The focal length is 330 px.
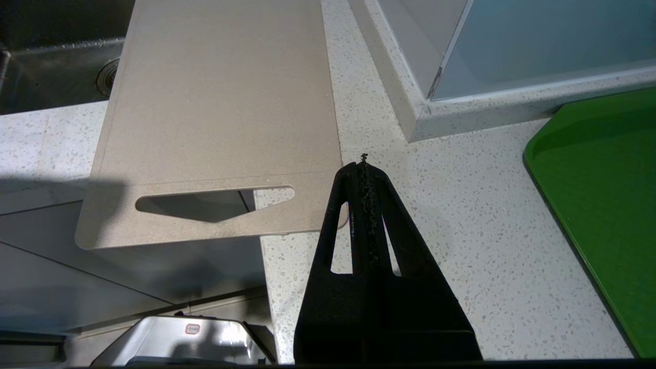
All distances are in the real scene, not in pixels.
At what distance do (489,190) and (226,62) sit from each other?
330 mm

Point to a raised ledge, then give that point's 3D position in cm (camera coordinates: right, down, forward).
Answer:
(409, 102), at (8.0, -8.4, 32.8)

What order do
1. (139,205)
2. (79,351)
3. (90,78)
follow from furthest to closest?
(79,351) → (90,78) → (139,205)

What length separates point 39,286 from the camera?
60.5cm

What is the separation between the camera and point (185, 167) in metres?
0.331

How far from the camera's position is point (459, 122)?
345mm

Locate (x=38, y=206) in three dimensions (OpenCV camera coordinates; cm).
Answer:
(-31.2, 2.1, 35.2)

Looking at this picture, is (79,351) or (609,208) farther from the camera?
(79,351)

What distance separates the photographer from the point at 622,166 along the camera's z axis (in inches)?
13.90

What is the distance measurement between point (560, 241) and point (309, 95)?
0.973 feet

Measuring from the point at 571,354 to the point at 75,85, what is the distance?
2.827ft

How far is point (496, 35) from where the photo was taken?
0.266m

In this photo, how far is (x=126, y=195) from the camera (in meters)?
0.315

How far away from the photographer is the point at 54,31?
65.5 cm

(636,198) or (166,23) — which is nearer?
(636,198)

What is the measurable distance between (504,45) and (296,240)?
247 millimetres

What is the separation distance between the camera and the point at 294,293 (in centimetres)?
28.3

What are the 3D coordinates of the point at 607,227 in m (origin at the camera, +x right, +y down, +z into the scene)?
(0.272, 0.039, 0.320)
